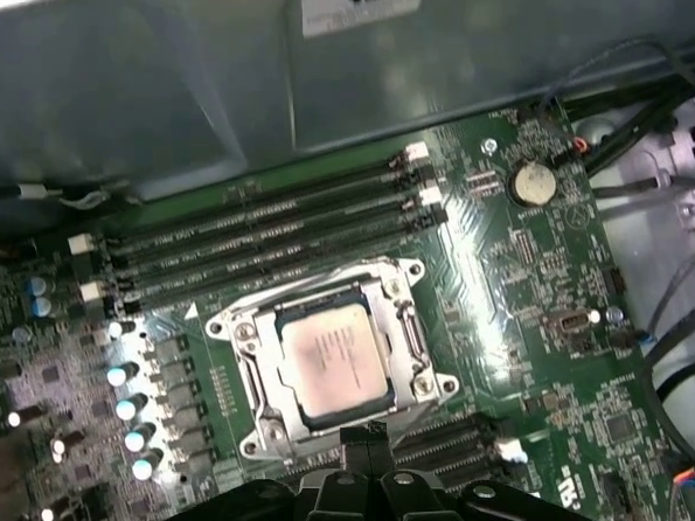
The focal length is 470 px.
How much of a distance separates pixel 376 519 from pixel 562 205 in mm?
176

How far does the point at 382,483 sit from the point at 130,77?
0.12m

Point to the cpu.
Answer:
(338, 362)

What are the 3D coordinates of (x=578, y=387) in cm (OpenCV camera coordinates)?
(11.0, 6.0, 22.0)

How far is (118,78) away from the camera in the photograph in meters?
0.11

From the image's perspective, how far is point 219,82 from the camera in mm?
125

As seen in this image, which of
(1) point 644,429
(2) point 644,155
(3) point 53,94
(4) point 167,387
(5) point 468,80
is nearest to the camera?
(3) point 53,94

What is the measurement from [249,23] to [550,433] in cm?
21.2

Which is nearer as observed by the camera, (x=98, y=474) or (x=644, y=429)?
(x=98, y=474)

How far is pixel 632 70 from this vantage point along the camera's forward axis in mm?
229

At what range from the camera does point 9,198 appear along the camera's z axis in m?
0.16

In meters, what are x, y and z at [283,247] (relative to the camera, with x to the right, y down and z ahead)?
(-0.029, -0.006, 0.210)

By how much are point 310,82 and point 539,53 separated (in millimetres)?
92

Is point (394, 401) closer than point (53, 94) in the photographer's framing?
No

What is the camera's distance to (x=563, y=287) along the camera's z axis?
8.77 inches

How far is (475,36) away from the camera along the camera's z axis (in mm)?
144

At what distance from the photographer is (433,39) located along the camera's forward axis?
13.7cm

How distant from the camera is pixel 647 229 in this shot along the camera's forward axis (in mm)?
244
